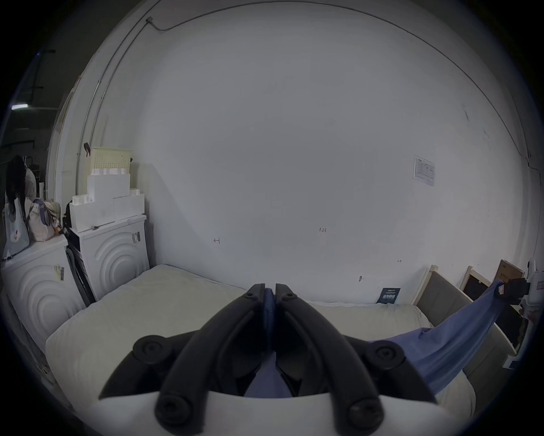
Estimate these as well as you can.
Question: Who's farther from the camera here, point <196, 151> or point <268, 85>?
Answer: point <196, 151>

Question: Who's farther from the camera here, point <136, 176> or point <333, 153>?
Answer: point <136, 176>

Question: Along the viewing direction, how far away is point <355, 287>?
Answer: 92.4 centimeters

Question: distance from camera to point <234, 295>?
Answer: 86.3 centimeters

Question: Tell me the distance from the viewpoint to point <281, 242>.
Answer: 94.3 centimeters

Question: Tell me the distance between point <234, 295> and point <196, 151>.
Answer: 93.9 centimeters

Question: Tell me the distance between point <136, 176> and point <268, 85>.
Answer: 128.5 centimeters

